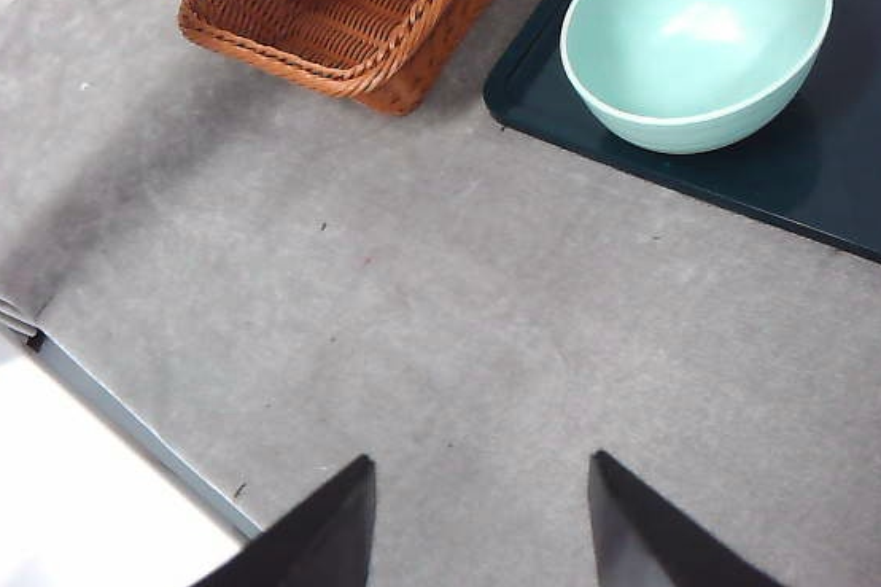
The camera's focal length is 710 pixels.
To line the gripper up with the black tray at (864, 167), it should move 177 mm right and 11 mm up.
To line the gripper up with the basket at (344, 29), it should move 92 mm left and 70 mm up.
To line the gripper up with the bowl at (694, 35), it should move 115 mm right and 67 mm up.
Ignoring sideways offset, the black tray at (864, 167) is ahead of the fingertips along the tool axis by 227 mm.
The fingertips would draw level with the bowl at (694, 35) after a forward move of 305 mm.
